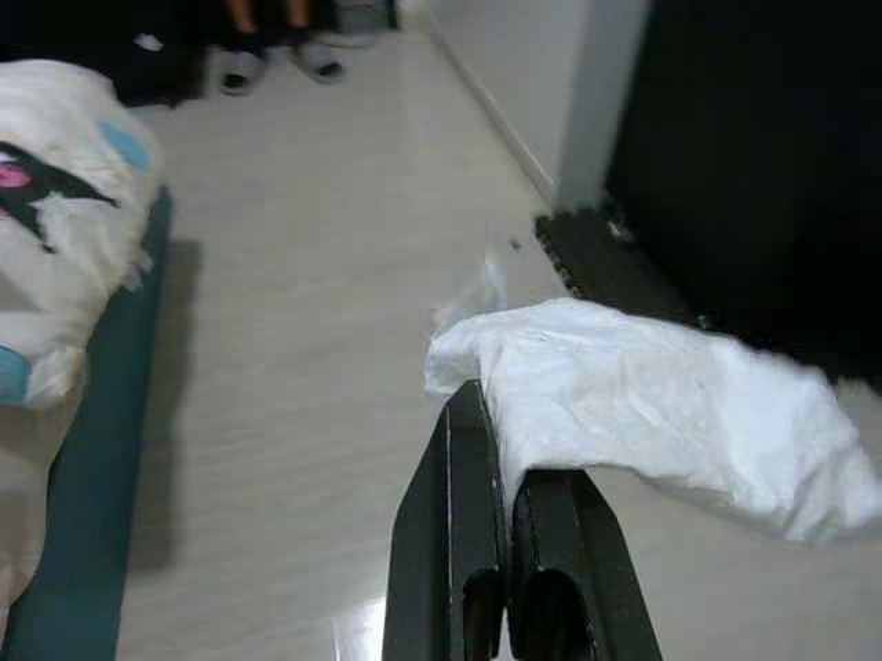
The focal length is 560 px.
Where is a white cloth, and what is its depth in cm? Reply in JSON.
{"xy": [739, 430], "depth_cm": 9.8}
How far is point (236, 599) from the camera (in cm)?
78.5
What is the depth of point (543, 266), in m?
1.141
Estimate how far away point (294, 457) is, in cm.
88.6
